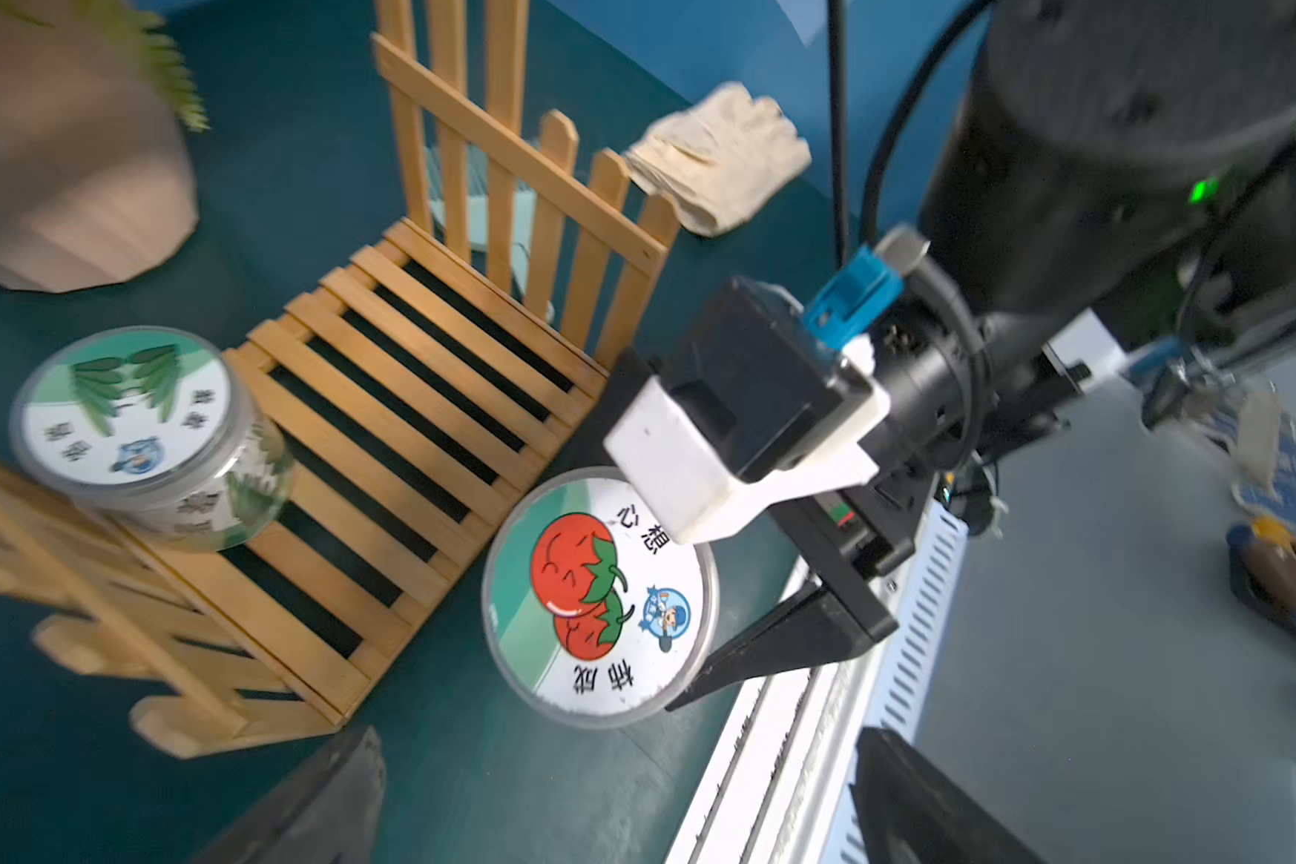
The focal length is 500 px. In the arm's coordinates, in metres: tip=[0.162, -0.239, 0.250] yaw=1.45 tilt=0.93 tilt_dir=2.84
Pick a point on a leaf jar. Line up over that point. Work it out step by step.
Leaf jar: at (143, 432)
Where the gripper would land: (523, 721)
Error right in the picture ≈ -0.181 m
Error up in the picture ≈ 0.110 m
Picture right, in the arm's axes = (cos(yaw), sin(yaw)) = (cos(1.45), sin(1.45)) = (0.121, 0.993)
Picture up, in the arm's axes = (-sin(yaw), cos(yaw)) = (-0.993, 0.121)
Move = error right · picture right + error up · picture up = -0.181 · (0.121, 0.993) + 0.110 · (-0.993, 0.121) = (-0.131, -0.166) m
Goal = tip + move = (0.162, -0.239) + (-0.131, -0.166) = (0.031, -0.405) m
Length of the move = √((-0.131)² + (-0.166)²) = 0.211 m
Lined up before moving (within 0.02 m)? 0.211 ≥ 0.02, so no
